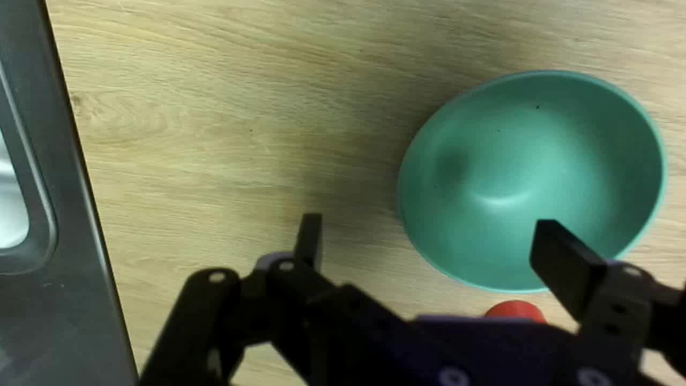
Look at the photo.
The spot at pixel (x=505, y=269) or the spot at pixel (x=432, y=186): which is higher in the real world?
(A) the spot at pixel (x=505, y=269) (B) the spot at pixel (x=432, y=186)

(A)

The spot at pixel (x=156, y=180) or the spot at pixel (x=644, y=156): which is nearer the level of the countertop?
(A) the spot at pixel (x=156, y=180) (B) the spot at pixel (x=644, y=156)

(A)

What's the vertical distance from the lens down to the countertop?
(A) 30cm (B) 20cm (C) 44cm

(A)

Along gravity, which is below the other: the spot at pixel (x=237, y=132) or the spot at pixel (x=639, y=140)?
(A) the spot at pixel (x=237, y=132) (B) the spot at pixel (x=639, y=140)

(A)

